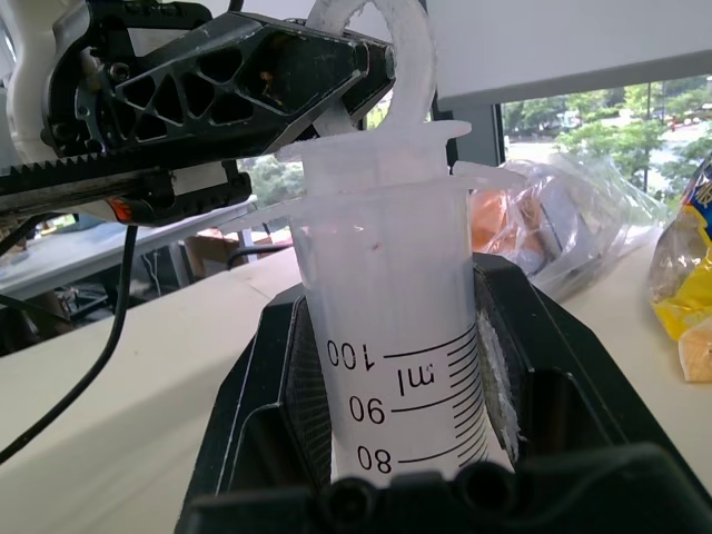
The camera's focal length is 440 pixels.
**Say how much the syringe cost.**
The photo can't show what the syringe cost, so I can't tell.

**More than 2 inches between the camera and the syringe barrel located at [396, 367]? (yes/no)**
yes

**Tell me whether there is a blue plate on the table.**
No, there isn't one.

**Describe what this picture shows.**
A large, translucent plastic syringe with upside-down markings is held between black gripper jaws above a pale table, with another robotic gripper at the upper left and plastic bags near a window.

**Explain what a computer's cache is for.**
A cache keeps frequently used data somewhere quick to reach so the computer can get it faster.

